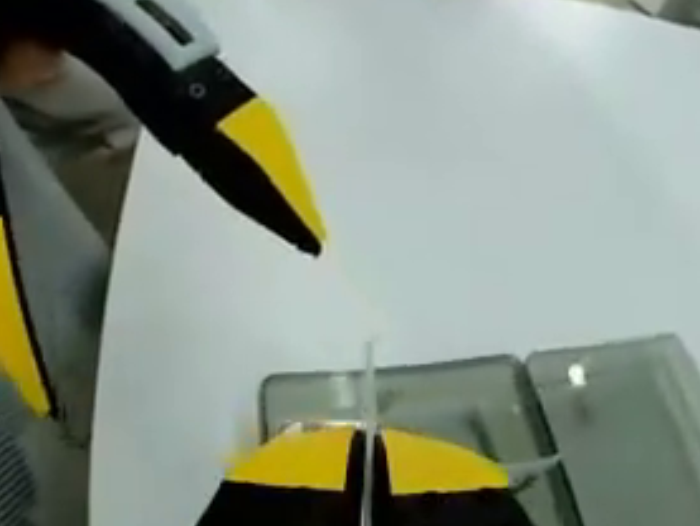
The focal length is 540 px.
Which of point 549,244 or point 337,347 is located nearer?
point 337,347

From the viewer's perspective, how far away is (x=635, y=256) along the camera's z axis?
0.351 metres

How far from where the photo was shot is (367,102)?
1.414 ft

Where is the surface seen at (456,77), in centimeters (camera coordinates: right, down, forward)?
(10.2, -17.7, 48.4)

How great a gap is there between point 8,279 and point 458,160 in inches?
13.54

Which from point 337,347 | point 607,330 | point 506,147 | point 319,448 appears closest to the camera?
point 319,448

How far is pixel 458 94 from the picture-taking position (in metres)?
0.462

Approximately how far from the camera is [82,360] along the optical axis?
26.2 centimetres

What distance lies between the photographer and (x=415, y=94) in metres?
0.451

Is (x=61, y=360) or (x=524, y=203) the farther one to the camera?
(x=524, y=203)

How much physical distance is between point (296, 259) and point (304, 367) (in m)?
0.072

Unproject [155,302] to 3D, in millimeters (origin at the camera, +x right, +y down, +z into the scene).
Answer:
(-105, 23, 277)

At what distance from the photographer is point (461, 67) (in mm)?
501

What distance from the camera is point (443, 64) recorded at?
499mm

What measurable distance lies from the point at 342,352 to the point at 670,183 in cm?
35.1

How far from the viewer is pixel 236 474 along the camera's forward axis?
0.285ft

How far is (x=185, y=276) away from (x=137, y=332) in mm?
44

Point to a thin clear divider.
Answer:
[367, 388]
